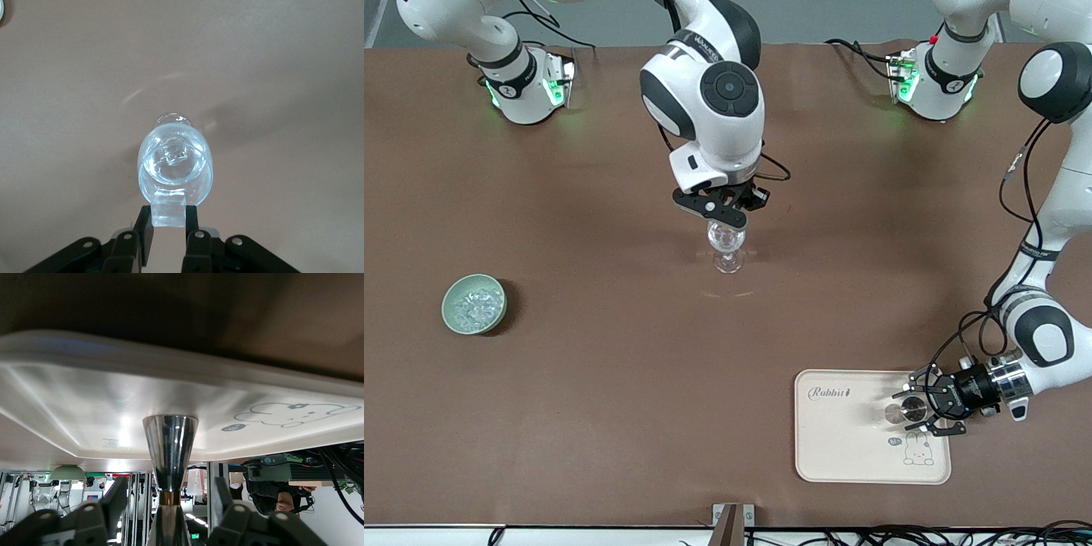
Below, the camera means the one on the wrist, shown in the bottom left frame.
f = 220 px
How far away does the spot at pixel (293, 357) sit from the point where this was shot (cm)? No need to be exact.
8 cm.
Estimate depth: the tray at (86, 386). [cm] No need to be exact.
10 cm.
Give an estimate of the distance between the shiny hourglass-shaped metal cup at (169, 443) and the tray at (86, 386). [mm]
66 mm.
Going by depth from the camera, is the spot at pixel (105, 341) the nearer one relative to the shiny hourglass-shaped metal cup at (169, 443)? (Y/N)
Y.
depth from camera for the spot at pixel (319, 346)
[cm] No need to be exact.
7 cm.
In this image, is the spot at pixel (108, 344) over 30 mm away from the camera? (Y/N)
Y.
